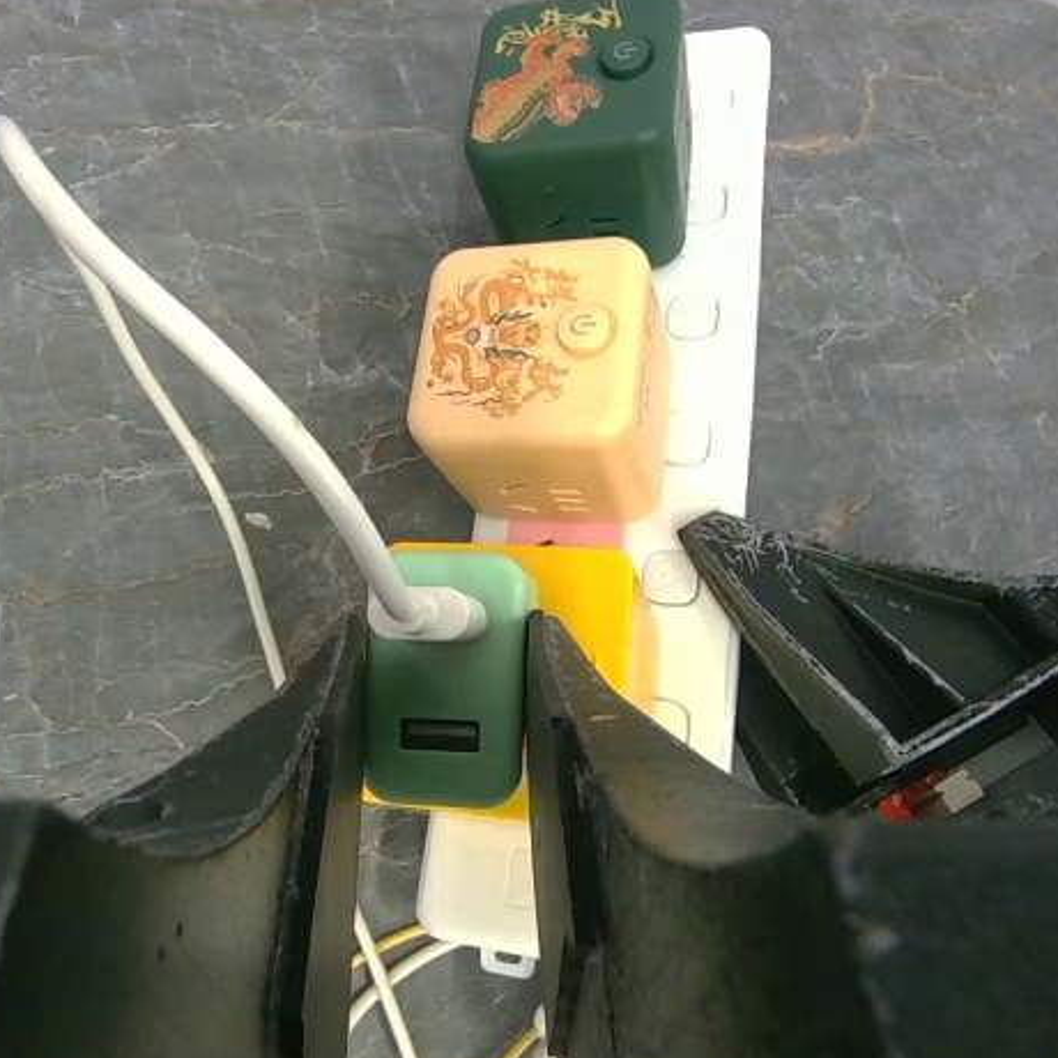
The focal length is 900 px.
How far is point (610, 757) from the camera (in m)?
0.09
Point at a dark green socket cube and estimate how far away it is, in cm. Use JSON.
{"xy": [585, 116], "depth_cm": 23.3}
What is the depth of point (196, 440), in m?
0.26
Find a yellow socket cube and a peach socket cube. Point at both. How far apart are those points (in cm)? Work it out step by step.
Yellow socket cube: pixel (599, 608), depth: about 19.6 cm
Peach socket cube: pixel (539, 378), depth: about 21.2 cm
Gap in the image plane: about 5.4 cm
Depth gap = 21.2 - 19.6 = 1.6 cm
Distance = sqrt(gap in the image plane^2 + depth gap^2) = sqrt(5.4^2 + 1.6^2) = 5.6 cm
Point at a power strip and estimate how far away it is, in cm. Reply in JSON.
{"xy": [725, 235], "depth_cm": 27.8}
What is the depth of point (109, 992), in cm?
4.6
